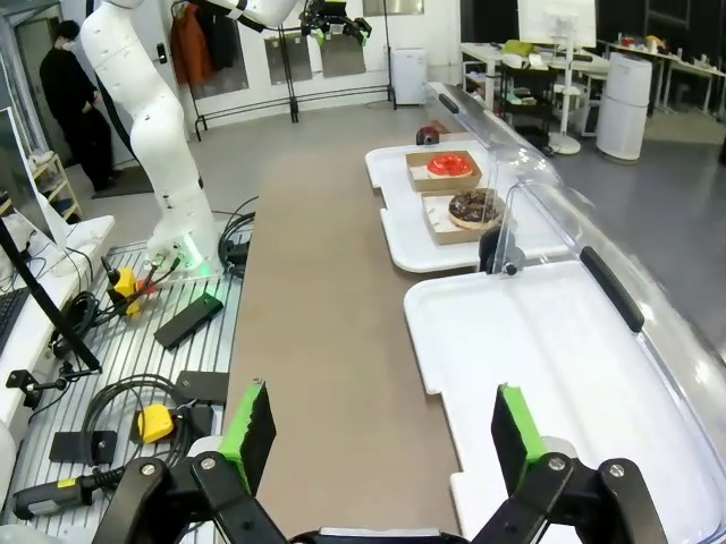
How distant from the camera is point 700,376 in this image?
0.227 m

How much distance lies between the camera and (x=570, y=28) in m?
2.446

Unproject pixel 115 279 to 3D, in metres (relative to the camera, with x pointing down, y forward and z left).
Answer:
(-0.004, 0.798, 0.565)

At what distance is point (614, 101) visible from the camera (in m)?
2.513

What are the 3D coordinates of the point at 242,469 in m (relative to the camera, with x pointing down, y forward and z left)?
(0.048, 0.094, 0.032)

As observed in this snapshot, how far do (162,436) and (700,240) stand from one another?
2.813 meters

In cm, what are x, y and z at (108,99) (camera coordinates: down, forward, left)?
(-39.0, 69.6, 55.7)

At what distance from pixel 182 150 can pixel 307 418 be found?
609 millimetres

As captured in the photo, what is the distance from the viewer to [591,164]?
8.975 ft

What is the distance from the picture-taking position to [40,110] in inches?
138.31

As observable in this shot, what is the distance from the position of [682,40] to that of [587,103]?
2.581m

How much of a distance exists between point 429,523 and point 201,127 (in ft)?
15.191

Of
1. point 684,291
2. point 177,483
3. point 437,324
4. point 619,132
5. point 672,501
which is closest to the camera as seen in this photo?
point 177,483

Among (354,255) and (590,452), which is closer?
(590,452)

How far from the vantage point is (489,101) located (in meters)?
2.894

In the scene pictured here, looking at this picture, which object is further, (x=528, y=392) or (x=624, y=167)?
(x=624, y=167)

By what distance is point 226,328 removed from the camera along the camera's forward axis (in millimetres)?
775

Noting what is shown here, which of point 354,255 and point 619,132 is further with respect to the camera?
point 619,132

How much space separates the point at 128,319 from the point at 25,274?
38.2 centimetres

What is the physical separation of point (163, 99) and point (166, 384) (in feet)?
1.852

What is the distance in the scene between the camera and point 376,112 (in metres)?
3.895

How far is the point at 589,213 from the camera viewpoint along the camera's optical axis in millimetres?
382

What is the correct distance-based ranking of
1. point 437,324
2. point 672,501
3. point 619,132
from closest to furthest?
point 672,501
point 437,324
point 619,132
